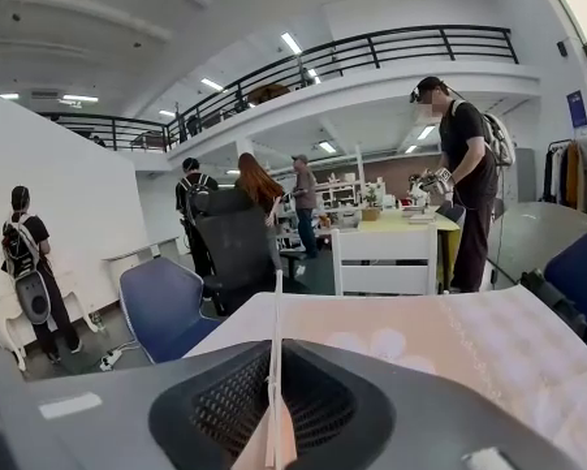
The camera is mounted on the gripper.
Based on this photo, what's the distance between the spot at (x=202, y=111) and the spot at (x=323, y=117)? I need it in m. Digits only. 2.78
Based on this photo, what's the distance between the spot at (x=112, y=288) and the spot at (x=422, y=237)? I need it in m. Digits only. 3.14
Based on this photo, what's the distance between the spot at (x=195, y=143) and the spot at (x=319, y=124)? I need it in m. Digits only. 2.66
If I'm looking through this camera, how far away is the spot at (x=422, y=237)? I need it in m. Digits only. 0.58
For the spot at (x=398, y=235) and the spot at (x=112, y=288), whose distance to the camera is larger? spot at (x=112, y=288)
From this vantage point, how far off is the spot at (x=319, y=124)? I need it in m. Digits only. 3.76
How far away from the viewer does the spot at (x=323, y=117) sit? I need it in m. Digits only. 3.28
